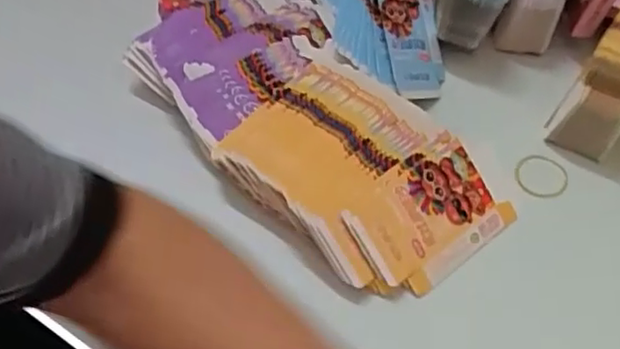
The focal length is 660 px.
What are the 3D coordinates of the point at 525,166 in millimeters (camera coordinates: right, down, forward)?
(185, -7, 566)

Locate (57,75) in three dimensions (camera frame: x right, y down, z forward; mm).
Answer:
(-273, -107, 708)

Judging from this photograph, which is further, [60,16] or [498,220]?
[60,16]

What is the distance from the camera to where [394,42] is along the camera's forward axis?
1.876 feet

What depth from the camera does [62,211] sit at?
296mm

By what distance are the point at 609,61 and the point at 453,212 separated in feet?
0.579

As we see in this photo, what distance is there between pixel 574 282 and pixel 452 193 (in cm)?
11.7

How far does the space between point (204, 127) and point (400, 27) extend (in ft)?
0.644

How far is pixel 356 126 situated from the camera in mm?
517

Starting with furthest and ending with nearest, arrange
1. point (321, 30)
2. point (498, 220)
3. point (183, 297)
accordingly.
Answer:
1. point (321, 30)
2. point (498, 220)
3. point (183, 297)

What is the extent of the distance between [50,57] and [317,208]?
39.1cm

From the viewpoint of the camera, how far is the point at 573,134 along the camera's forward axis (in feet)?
1.847

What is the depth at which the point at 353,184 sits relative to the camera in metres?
0.489

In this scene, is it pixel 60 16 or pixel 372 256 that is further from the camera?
pixel 60 16

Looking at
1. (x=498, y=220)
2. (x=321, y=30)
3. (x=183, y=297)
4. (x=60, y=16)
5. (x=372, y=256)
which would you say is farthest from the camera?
(x=60, y=16)

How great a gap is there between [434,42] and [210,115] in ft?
0.753

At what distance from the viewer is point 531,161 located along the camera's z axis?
1.877ft

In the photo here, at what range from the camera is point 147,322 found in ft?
1.034

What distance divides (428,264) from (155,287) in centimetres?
24.9

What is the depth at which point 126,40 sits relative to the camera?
0.668m

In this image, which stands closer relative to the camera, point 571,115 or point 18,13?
point 571,115

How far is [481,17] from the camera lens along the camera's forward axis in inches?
22.38

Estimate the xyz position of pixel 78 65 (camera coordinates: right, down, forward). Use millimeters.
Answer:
(-247, -116, 698)
